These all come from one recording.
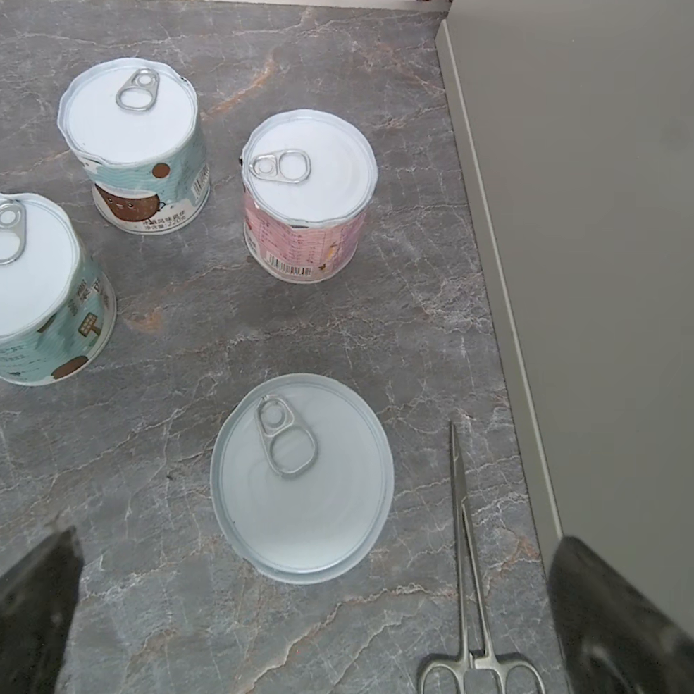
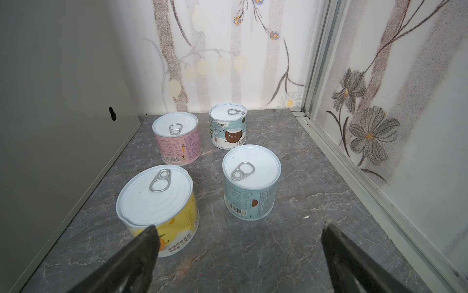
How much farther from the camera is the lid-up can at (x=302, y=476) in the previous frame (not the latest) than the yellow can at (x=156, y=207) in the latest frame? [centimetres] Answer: 2.6
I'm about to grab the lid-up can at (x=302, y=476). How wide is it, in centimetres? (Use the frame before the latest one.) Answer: 7.5
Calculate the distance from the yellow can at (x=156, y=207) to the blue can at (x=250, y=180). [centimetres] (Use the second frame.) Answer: 10.2
